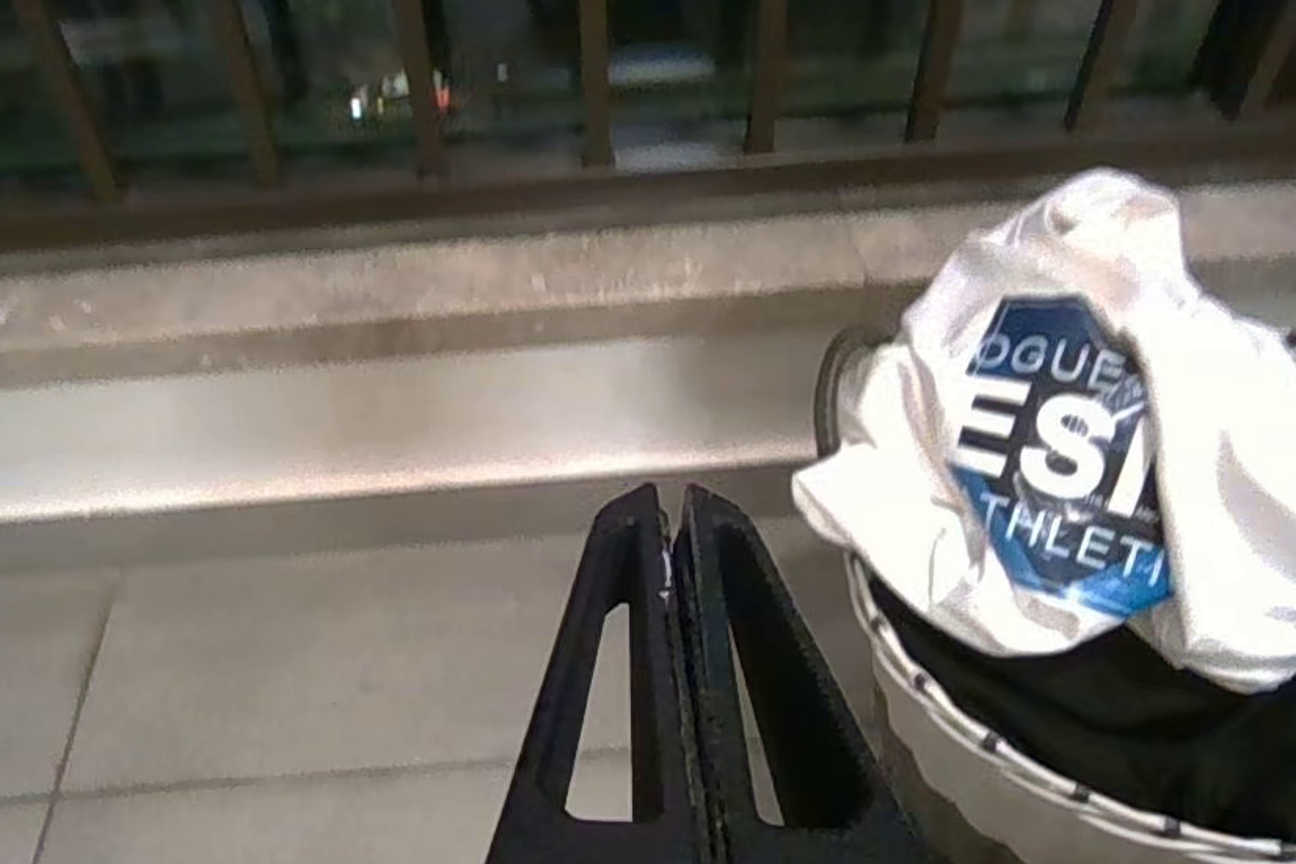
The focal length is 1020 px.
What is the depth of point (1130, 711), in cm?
48.8
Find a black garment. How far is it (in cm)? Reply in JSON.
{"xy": [1271, 762], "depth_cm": 48.4}
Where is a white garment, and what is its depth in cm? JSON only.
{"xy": [1249, 460], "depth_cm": 44.2}
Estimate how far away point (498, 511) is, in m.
0.968
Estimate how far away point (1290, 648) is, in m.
0.455
